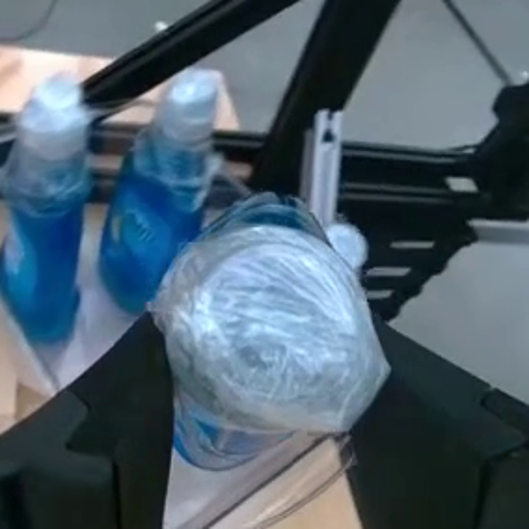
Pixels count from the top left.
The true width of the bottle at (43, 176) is 4 cm.
